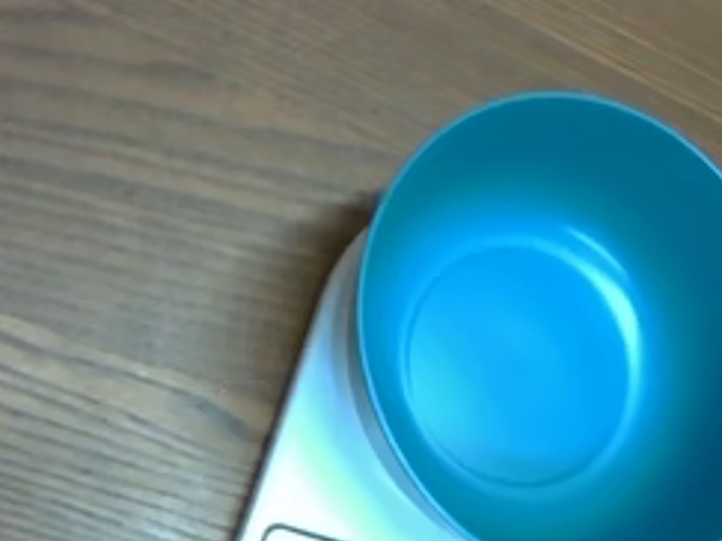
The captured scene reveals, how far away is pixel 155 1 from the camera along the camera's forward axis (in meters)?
0.41

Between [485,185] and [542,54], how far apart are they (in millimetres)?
133

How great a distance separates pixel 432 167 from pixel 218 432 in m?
0.13

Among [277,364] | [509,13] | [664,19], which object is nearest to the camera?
[277,364]

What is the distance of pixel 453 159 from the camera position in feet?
1.09

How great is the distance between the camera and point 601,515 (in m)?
0.34

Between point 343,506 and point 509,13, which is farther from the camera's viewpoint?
point 509,13

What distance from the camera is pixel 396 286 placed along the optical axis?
1.146 ft

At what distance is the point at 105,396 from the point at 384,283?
0.345ft

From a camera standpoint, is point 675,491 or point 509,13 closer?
point 675,491

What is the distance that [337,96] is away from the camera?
421mm

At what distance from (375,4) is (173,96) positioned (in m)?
0.10

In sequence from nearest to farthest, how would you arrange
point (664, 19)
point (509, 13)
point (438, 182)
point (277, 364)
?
point (438, 182) → point (277, 364) → point (509, 13) → point (664, 19)

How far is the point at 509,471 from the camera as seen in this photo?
35.8 centimetres

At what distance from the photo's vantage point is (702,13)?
0.50 m

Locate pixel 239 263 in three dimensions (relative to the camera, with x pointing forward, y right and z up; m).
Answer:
(0.388, -0.044, 0.002)

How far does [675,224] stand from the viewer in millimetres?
359

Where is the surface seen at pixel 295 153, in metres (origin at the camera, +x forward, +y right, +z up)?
(0.408, -0.024, 0.046)

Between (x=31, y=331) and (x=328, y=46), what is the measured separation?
0.17 m

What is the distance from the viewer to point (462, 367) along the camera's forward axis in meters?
0.36

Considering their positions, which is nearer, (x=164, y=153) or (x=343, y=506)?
(x=343, y=506)

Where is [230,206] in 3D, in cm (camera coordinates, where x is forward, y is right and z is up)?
(39.4, -4.7, 2.4)

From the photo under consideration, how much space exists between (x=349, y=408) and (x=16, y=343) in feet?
0.37
